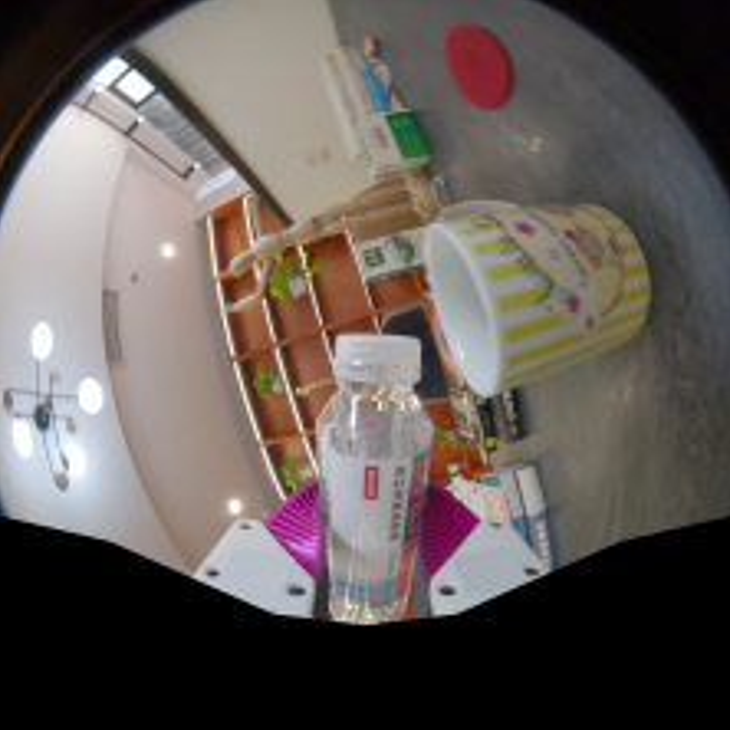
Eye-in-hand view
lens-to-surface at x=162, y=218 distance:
75 inches
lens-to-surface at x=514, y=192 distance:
6 inches
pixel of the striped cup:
x=540, y=287
